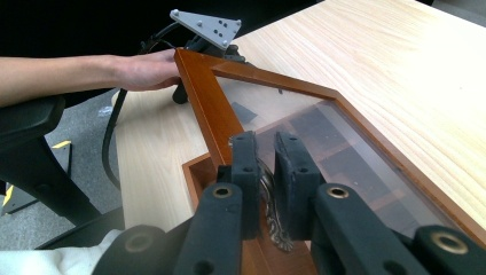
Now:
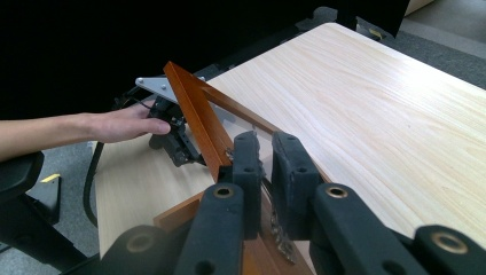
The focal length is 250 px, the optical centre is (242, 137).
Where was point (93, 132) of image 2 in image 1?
[118, 74]
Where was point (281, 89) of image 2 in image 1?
[314, 49]
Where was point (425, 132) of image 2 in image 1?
[480, 94]
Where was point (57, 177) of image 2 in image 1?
[69, 143]
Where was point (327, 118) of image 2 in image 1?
[366, 78]
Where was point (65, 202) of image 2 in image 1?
[76, 168]
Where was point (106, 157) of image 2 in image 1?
[126, 110]
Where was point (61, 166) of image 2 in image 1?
[72, 134]
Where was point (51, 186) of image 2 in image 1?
[62, 152]
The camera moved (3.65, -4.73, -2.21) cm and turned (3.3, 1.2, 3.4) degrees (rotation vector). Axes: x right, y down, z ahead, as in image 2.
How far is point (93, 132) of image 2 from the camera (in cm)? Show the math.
Same point in image 1: (118, 74)
Lens distortion: small
With the camera's turn undone = (118, 74) rotated by (-3.3, -1.2, -3.4) degrees = (110, 96)
Parallax in y = 96 − 132 = -36 px
Pixels from centre = 96 − 137 = -41 px
Depth = (focal length × move down − pixels from centre × move ahead) ÷ parallax = (250 × (-4.73) − (-41) × (-2.21)) ÷ (-36) = (-1182.5 − 90.61) ÷ (-36) = -1273.11 ÷ (-36) = 35.4 cm
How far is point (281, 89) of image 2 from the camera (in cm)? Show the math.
Same point in image 1: (314, 49)
Lens distortion: small
With the camera's turn undone = (314, 49) rotated by (-3.3, -1.2, -3.4) degrees = (302, 61)
Parallax in y = 61 − 89 = -28 px
Pixels from centre = 61 − 137 = -76 px
Depth = (focal length × move down − pixels from centre × move ahead) ÷ parallax = (250 × (-4.73) − (-76) × (-2.21)) ÷ (-28) = (-1182.5 − 167.96) ÷ (-28) = -1350.46 ÷ (-28) = 48.2 cm
